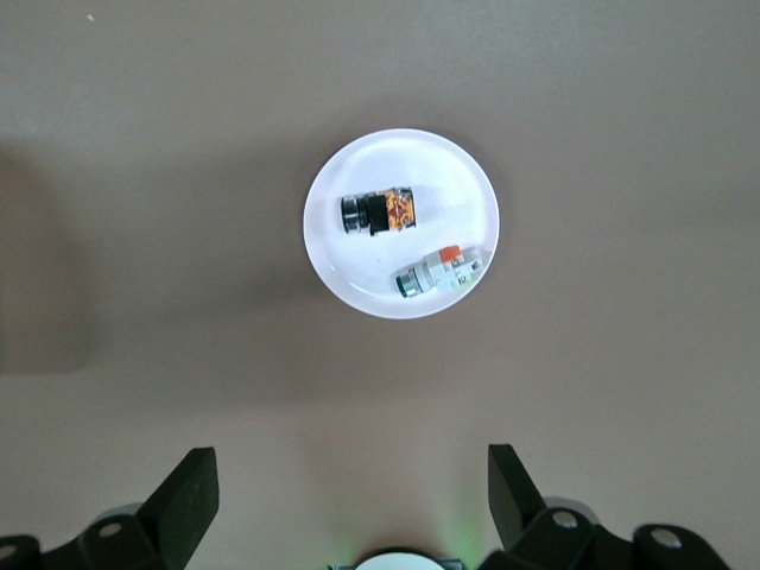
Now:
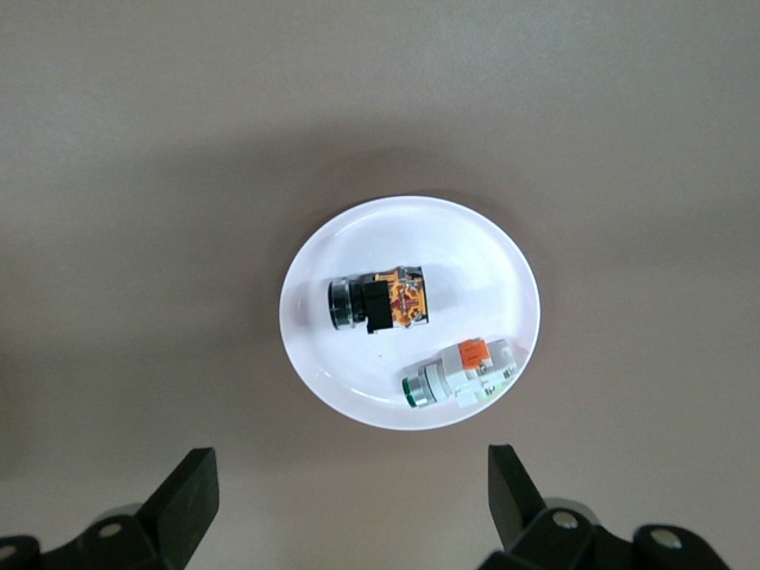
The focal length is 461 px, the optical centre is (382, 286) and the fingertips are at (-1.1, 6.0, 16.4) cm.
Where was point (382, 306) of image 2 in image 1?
[381, 213]
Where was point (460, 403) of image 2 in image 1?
[439, 291]
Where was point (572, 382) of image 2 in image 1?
[527, 282]
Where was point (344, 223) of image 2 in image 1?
[351, 153]
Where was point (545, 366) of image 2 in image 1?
[505, 268]
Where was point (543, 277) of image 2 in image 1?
[503, 197]
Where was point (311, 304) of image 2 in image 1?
[327, 217]
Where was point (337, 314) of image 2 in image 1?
[348, 220]
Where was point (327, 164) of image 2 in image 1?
[339, 107]
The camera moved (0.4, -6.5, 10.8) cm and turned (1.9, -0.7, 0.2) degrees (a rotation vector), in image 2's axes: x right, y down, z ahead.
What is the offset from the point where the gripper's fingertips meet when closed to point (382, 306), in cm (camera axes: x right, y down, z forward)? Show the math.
In image 1: (381, 213)
Lens distortion: small
Corrected for the turn = (381, 213) rotated by (-1.9, 0.7, -0.2) degrees = (386, 229)
Shift in y = 229 - 306 = -77 px
Pixels from centre = 229 - 286 = -57 px
Depth = (focal length * move down - pixels from centre * move ahead) / shift = (461 * (-6.5) - (-57) * 10.8) / (-77) = (-2996.5 - (-615.6)) / (-77) = -2380.9 / (-77) = 30.9 cm
Right of the camera = (x - centre x) * depth / focal length = (382 - 382) * 30.9 / 461 = 0.0 cm
Down from the camera = (y - centre y) * depth / focal length = (306 - 286) * 30.9 / 461 = 1.3 cm
Offset = (right, down, depth) - fingertips = (0.0, 1.3, 30.9) - (-1.1, 6.0, 16.4) = (1.1, -4.7, 14.5) cm
Between the fingers? no
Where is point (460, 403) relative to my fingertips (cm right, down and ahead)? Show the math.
In image 1: (439, 291)
Lens distortion: small
Corrected for the turn = (439, 291) rotated by (-1.9, 0.7, -0.2) degrees = (445, 306)
Shift in y = 306 - 403 = -97 px
Pixels from centre = 306 - 286 = 20 px
Depth = (focal length * move down - pixels from centre * move ahead) / shift = (461 * (-6.5) - 20 * 10.8) / (-97) = (-2996.5 - 216) / (-97) = -3212.5 / (-97) = 33.1 cm
Right of the camera = (x - centre x) * depth / focal length = (460 - 382) * 33.1 / 461 = 5.6 cm
Down from the camera = (y - centre y) * depth / focal length = (403 - 286) * 33.1 / 461 = 8.4 cm
Offset = (right, down, depth) - fingertips = (5.6, 8.4, 33.1) - (-1.1, 6.0, 16.4) = (6.7, 2.4, 16.7) cm
Between the fingers? no
